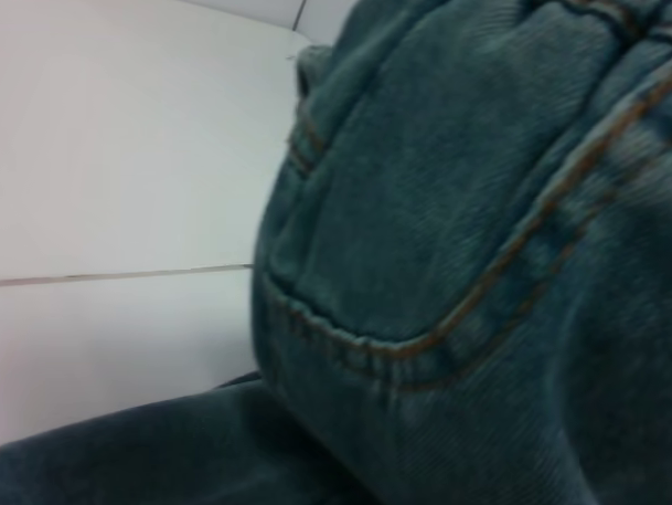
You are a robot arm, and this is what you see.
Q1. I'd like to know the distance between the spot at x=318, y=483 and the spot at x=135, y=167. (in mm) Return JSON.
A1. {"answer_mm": 288}

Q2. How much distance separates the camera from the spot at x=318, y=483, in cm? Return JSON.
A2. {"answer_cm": 24.7}

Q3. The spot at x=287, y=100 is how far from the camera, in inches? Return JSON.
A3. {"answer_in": 29.3}

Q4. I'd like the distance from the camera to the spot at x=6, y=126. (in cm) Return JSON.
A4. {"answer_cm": 43.7}

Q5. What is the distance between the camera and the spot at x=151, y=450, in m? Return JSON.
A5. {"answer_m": 0.226}

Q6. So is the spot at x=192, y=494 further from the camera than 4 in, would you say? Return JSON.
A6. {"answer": true}

